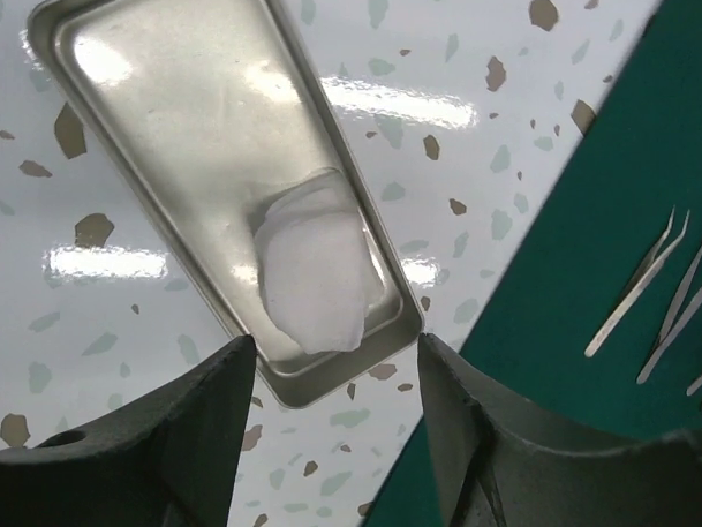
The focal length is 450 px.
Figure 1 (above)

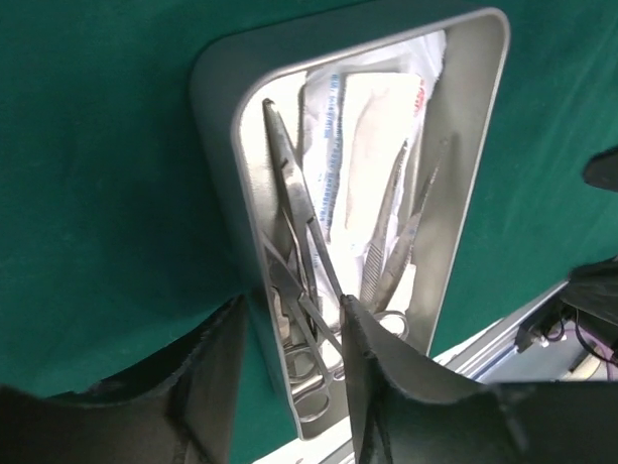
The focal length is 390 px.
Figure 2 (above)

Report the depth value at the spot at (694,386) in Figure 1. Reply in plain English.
The depth is 0.374 meters.
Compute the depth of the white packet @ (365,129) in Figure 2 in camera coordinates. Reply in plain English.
The camera is 0.127 meters from the white packet @ (365,129) in Figure 2.
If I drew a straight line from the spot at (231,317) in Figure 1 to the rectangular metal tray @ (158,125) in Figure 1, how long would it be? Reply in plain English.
Best guess: 0.100 meters.
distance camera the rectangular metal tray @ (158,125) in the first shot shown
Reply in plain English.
0.197 meters or so.
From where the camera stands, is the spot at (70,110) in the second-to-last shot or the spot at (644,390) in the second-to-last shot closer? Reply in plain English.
Should be the spot at (70,110) in the second-to-last shot.
